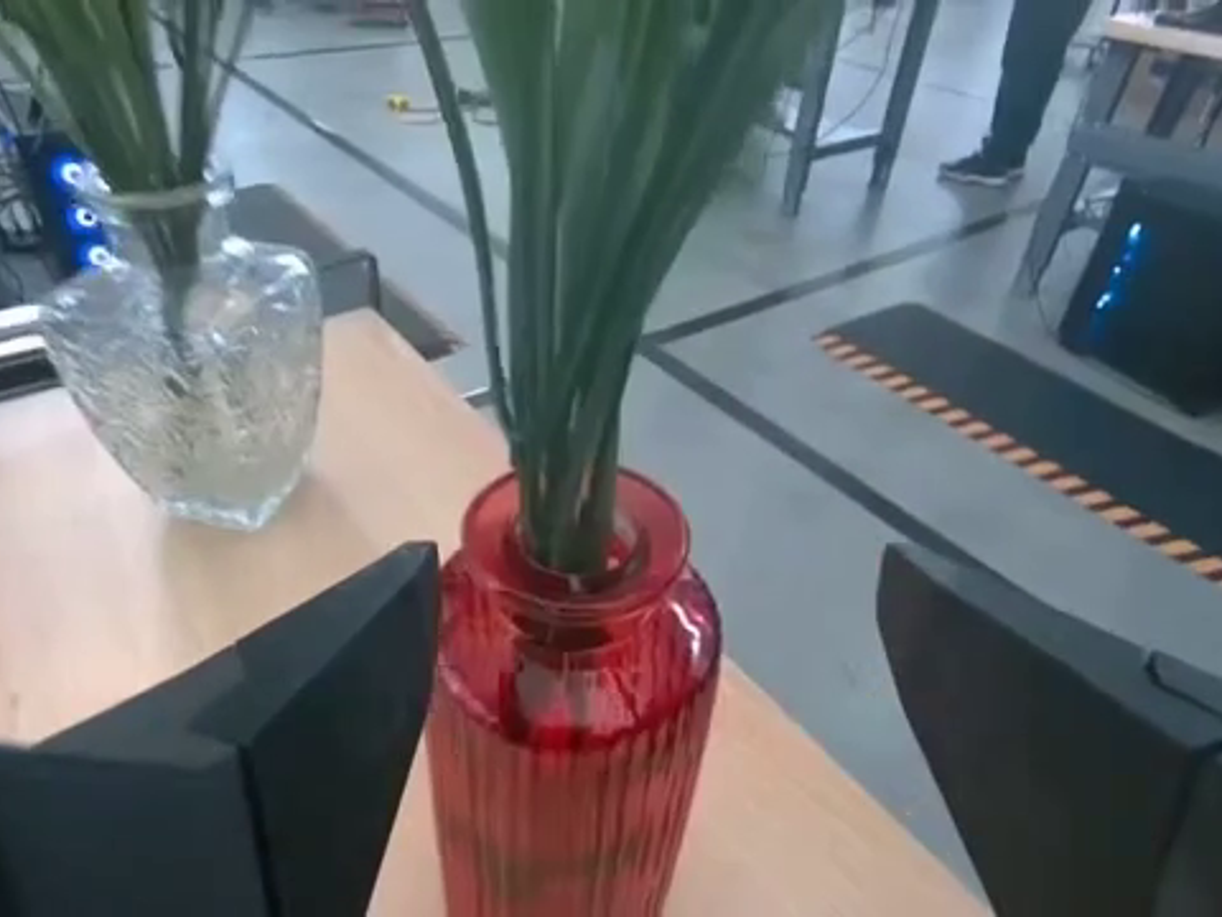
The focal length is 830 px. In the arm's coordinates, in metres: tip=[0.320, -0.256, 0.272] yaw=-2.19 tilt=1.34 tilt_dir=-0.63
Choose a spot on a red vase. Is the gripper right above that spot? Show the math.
Red vase: at (568, 701)
Where the gripper would land: (638, 741)
Offset right in the image ~ -0.011 m
Offset up in the image ~ 0.003 m
Image right, in the arm's axes = (cos(yaw), sin(yaw)) = (cos(-2.19), sin(-2.19)) = (-0.580, -0.814)
Image up, in the arm's axes = (-sin(yaw), cos(yaw)) = (0.814, -0.580)
Move = offset right * image right + offset up * image up = -0.011 * (-0.580, -0.814) + 0.003 * (0.814, -0.580) = (0.009, 0.007) m
Goal = tip + move = (0.320, -0.256) + (0.009, 0.007) = (0.329, -0.249) m
Length of the move = sqrt(0.009**2 + 0.007**2) = 0.011 m
Lined up (within 0.02 m)? 0.011 < 0.02, so yes
